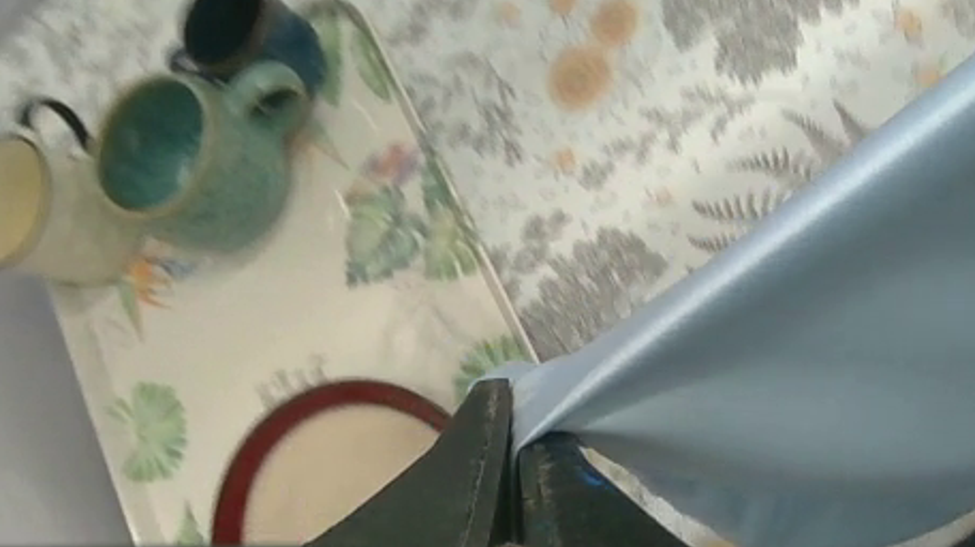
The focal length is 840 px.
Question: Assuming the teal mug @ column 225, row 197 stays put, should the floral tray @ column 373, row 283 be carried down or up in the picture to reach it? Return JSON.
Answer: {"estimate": "up"}

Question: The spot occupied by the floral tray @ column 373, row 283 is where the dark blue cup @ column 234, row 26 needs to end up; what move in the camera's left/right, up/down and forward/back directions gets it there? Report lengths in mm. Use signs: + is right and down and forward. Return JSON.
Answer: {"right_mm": 85, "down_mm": 160, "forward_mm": 16}

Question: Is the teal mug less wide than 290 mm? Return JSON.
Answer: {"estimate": true}

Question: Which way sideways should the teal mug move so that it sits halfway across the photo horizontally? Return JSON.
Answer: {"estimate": "right"}

